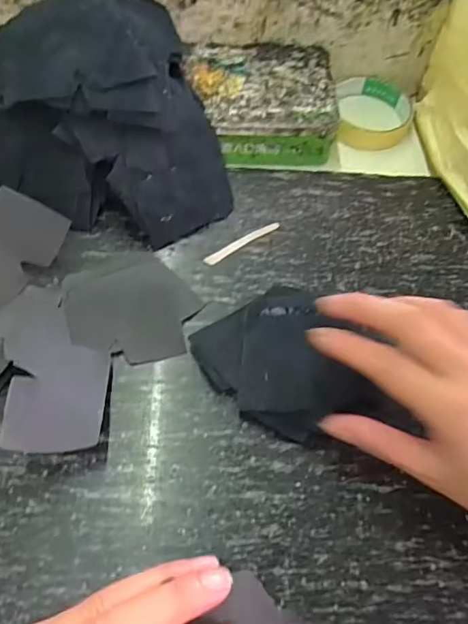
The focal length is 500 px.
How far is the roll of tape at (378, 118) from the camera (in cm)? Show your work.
Edges: (338, 113), (412, 113)
Real size ≈ 7.1 cm
Size in pixels = 412 − 338 = 74 px
Distance from the camera = focal length × real size / size in pixels = 500 × 7.1 / 74 = 48.0 cm
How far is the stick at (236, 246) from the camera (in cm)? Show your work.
Edges: (205, 264), (277, 222)
Real size ≈ 6.4 cm
Size in pixels = √((277 − 205)² + (264 − 222)²) = 83 px
Distance from the camera = focal length × real size / size in pixels = 500 × 6.4 / 83 = 38.6 cm
